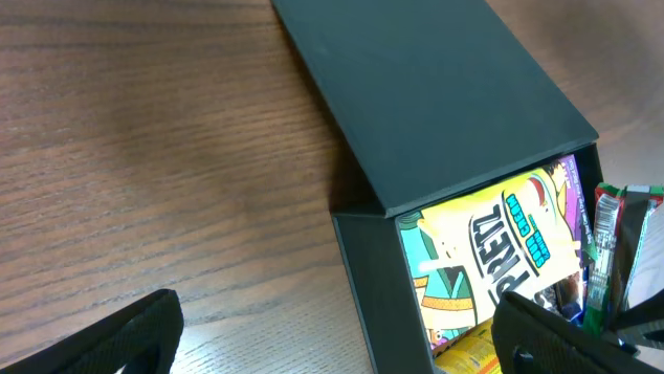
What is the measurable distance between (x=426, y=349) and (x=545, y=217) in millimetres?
115

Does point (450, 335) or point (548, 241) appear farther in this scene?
point (548, 241)

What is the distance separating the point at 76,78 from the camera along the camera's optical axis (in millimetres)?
199

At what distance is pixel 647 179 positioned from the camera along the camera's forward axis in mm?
426

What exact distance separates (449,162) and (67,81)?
23.0 cm

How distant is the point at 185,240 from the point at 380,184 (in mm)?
129

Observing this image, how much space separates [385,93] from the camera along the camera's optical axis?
221mm

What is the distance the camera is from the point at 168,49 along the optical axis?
0.715 ft

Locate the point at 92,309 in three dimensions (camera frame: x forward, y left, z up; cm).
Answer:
(19.7, 13.9, -7.1)

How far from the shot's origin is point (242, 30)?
237mm

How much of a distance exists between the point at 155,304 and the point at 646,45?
614 millimetres

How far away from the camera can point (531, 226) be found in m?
0.21

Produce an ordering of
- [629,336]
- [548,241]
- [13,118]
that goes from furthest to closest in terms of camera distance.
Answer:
[629,336]
[548,241]
[13,118]

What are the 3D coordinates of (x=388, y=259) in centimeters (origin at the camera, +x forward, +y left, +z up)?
(20.3, -3.4, -4.3)

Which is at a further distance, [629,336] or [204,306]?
[629,336]

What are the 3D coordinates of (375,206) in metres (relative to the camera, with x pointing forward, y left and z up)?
(0.202, -0.026, -0.012)

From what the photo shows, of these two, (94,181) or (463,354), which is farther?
(463,354)

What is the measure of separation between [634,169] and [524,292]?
341mm

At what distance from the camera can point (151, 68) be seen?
0.21m

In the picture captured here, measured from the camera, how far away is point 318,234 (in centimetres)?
25.3

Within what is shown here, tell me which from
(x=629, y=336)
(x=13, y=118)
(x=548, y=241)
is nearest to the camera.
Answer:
(x=13, y=118)

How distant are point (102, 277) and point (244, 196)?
9.5cm

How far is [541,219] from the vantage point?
21.8cm
